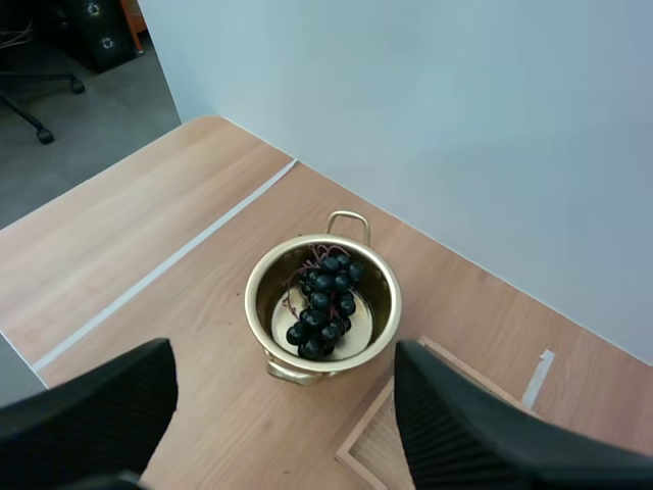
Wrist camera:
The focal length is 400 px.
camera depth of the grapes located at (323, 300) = 16.9 inches
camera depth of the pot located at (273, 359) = 15.1 inches
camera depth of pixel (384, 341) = 15.5 inches
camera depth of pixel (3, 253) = 20.4 inches
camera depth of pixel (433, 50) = 15.0 inches
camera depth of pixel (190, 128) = 27.2 inches
